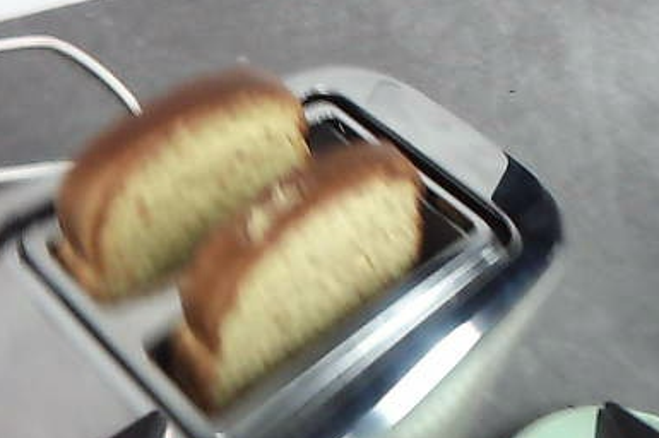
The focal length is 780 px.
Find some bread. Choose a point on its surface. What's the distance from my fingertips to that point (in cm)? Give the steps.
Where the fingertips would meet: at (392, 428), depth ≈ 12.3 cm
Bread: at (170, 171), depth ≈ 26.6 cm
Forward = object depth − fingertip depth = 26.6 − 12.3 = 14.3 cm
Right of the fingertips ≈ -7.5 cm
Down from the fingertips ≈ -5.4 cm
Total distance = √(forward² + right² + down²) = √(14.3² + (-7.5)² + (-5.4)²) = 17.0 cm
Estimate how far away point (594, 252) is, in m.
0.618
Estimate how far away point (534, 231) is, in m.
0.329
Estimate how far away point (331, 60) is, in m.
0.726
